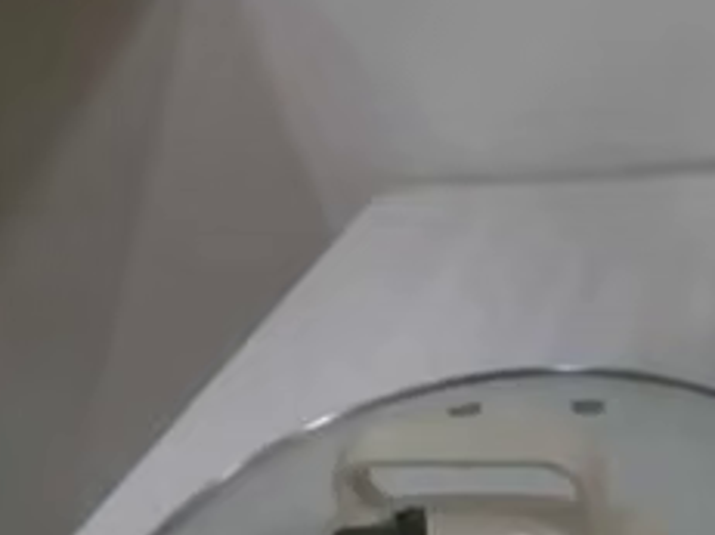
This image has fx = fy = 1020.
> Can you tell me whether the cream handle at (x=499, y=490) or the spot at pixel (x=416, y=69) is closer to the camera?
the cream handle at (x=499, y=490)
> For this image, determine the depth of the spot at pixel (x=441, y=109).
It's about 713mm away.
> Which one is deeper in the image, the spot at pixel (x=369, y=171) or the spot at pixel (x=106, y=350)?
The spot at pixel (x=106, y=350) is further.
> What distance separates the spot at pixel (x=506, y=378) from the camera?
The spot at pixel (x=506, y=378) sits about 461mm away.
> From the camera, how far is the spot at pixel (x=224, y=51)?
It's about 751mm away.
